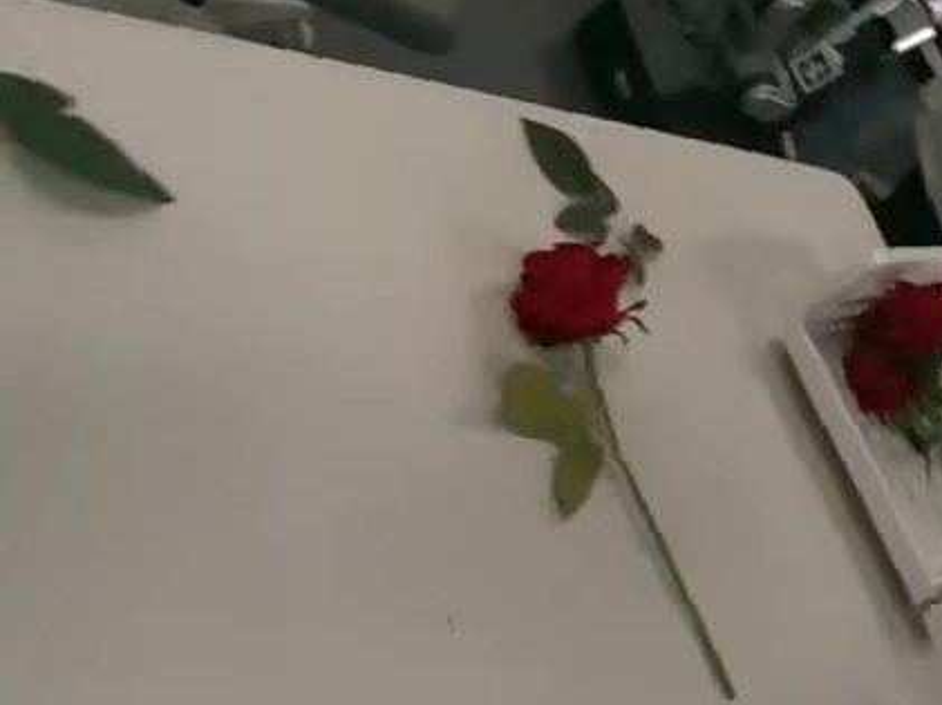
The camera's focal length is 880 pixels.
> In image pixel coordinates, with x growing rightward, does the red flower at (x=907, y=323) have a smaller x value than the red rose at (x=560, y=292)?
no
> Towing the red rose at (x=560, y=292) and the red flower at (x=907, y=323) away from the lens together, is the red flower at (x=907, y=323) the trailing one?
no
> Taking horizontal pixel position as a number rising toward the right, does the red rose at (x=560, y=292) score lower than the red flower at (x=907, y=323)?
yes
